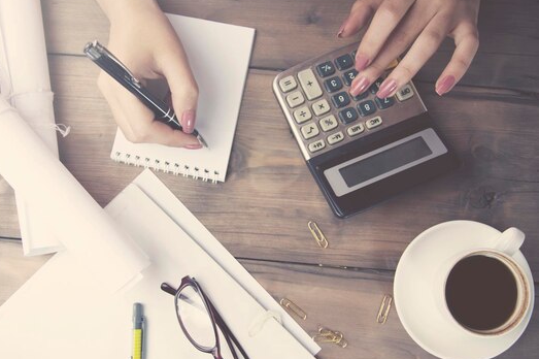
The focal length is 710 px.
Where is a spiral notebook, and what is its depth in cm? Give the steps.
Location: (214, 101)
Edge pixels: (175, 173), (231, 25)
Apparent size = √((231 - 175)² + (173 - 25)²) = 158 px
Actual size ≈ 15.3 cm
Depth = focal length · actual size / apparent size = 710 · 15.3 / 158 = 68.8 cm
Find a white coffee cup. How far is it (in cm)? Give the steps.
Location: (505, 260)
Edge pixels: (448, 323), (525, 235)
Apparent size = √((525 - 448)² + (323 - 235)²) = 117 px
Actual size ≈ 9.7 cm
Depth = focal length · actual size / apparent size = 710 · 9.7 / 117 = 58.9 cm
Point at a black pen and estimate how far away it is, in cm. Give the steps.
Location: (135, 86)
Edge pixels: (87, 43), (207, 147)
Apparent size = √((207 - 87)² + (147 - 43)²) = 159 px
Actual size ≈ 13.6 cm
Depth = focal length · actual size / apparent size = 710 · 13.6 / 159 = 60.7 cm
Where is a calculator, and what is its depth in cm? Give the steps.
Location: (360, 132)
Edge pixels: (281, 72), (422, 182)
Apparent size = √((422 - 281)² + (182 - 72)²) = 179 px
Actual size ≈ 16.7 cm
Depth = focal length · actual size / apparent size = 710 · 16.7 / 179 = 66.2 cm
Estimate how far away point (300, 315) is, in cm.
66.6
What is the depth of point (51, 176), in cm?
62.2
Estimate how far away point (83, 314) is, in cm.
66.3
